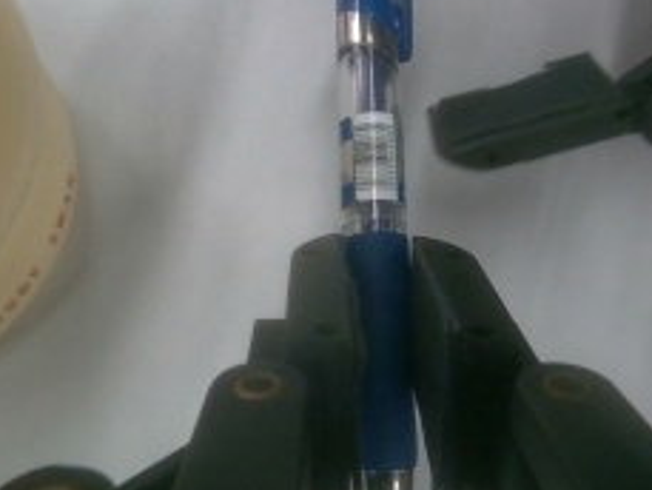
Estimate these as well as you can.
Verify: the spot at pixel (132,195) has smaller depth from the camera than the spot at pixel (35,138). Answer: no
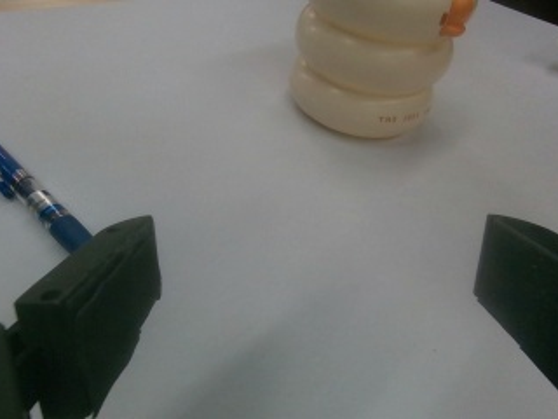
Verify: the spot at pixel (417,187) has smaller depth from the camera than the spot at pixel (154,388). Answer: no
